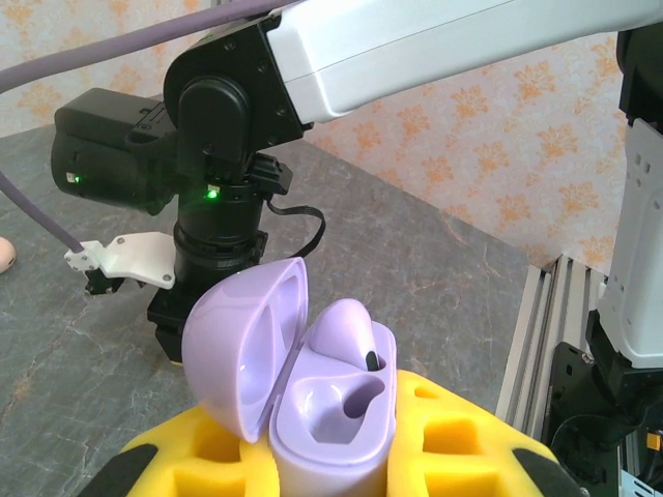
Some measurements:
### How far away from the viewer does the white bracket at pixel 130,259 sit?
roughly 12.2 inches

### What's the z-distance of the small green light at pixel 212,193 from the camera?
roughly 9.8 inches

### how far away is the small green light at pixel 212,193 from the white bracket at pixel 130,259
roughly 4.3 inches

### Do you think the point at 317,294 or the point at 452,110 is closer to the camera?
the point at 317,294

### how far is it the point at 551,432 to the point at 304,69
roughly 16.5 inches

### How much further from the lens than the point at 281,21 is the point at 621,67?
roughly 2.2 inches

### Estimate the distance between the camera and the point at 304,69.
roughly 7.6 inches

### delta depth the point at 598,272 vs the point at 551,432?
roughly 9.7 inches

